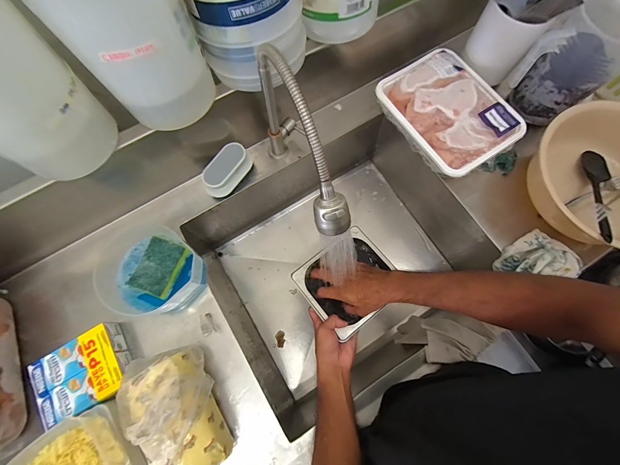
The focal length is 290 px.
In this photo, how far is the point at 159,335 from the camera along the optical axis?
52.2 centimetres

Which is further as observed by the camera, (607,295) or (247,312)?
(247,312)

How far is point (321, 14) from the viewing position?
44.9 cm

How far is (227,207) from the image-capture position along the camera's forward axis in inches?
24.49

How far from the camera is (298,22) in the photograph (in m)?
0.447

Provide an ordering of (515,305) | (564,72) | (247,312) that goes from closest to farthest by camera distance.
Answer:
1. (515,305)
2. (564,72)
3. (247,312)

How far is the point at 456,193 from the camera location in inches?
22.73

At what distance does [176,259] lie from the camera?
512 mm

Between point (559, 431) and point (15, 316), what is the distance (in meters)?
0.778

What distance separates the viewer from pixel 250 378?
19.47 inches

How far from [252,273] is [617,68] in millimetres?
849

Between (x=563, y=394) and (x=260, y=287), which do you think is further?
(x=260, y=287)

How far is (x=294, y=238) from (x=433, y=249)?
14.15 inches

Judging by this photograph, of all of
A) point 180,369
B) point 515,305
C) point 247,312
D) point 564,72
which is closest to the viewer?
point 515,305

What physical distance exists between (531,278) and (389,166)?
45.8cm

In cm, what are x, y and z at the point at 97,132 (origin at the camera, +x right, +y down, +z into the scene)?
(-29.7, -14.0, 40.5)

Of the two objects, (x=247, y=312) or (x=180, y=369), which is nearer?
(x=180, y=369)

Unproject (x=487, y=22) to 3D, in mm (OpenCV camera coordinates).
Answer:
(327, -387, 532)

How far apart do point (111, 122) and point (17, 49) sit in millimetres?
138

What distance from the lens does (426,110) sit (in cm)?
55.3

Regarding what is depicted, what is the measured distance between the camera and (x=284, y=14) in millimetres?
410

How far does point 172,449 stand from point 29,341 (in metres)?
0.363

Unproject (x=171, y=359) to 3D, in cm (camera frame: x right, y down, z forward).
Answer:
(-20.8, 19.1, 43.3)
